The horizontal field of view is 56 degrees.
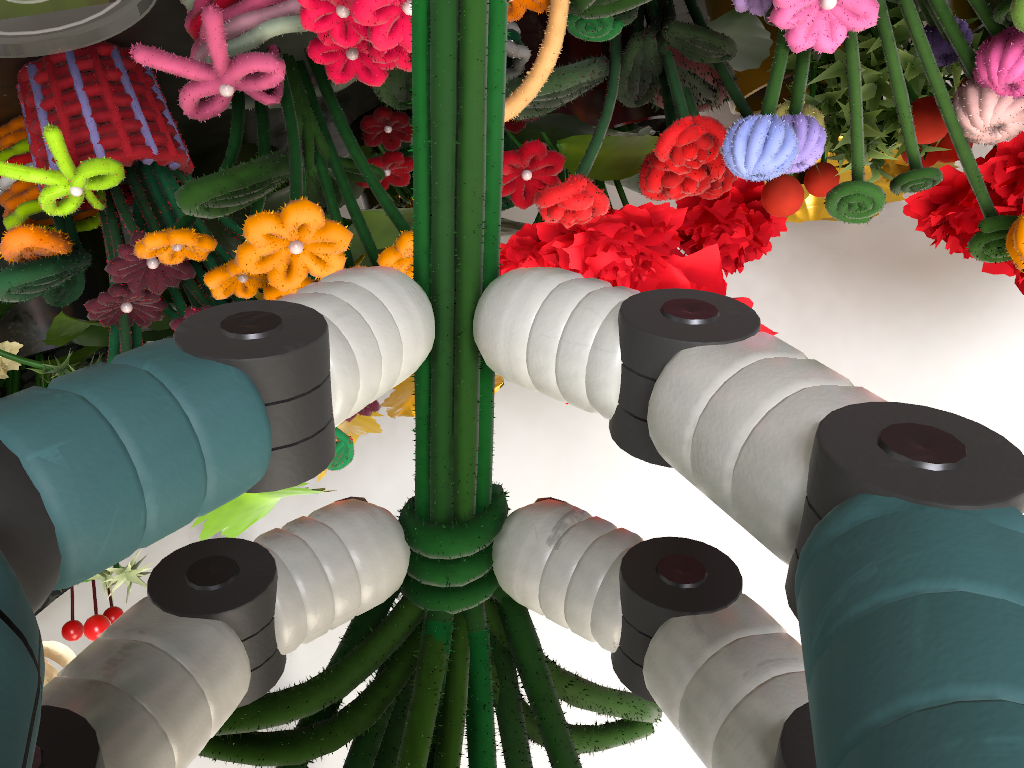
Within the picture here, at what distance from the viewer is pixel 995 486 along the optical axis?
7.7 cm

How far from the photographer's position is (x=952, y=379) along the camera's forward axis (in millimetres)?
604

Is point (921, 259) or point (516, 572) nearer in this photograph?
point (516, 572)

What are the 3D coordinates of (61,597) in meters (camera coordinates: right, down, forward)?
(-0.296, 0.140, 0.626)

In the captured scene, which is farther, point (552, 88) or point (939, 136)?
point (939, 136)

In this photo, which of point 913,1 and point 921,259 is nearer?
point 913,1

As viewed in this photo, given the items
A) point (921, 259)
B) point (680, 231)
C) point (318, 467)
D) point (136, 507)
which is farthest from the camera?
point (921, 259)

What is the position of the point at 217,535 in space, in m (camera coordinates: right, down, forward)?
(-0.243, 0.125, 0.787)

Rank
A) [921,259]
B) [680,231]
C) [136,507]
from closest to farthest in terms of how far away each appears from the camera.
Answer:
[136,507] → [680,231] → [921,259]

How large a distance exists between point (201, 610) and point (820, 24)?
27.0 cm

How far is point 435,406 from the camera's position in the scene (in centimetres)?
13.0

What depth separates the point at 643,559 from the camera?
0.420 feet

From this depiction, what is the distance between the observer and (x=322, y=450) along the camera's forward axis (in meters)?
0.106

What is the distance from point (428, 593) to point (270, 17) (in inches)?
9.73

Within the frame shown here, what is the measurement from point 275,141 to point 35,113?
197 mm

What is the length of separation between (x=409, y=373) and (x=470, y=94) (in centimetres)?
3.5

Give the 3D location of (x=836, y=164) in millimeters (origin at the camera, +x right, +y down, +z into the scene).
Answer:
(180, -122, 529)

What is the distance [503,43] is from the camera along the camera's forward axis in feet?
0.377

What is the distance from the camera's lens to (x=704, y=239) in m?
0.461

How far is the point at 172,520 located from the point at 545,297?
0.167 feet

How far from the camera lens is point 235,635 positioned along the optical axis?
11.7 cm

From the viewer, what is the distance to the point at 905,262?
606mm
